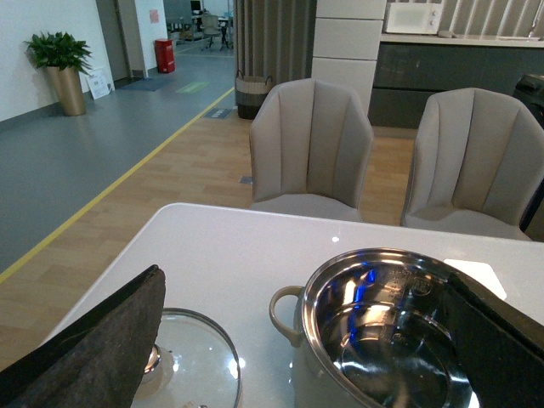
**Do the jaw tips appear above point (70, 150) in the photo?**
no

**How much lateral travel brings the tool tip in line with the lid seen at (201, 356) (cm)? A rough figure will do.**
left 11 cm

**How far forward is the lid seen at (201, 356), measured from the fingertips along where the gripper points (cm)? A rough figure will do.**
24 cm

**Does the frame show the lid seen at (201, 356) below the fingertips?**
yes

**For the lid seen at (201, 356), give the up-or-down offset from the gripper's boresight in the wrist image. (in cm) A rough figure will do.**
down 36 cm

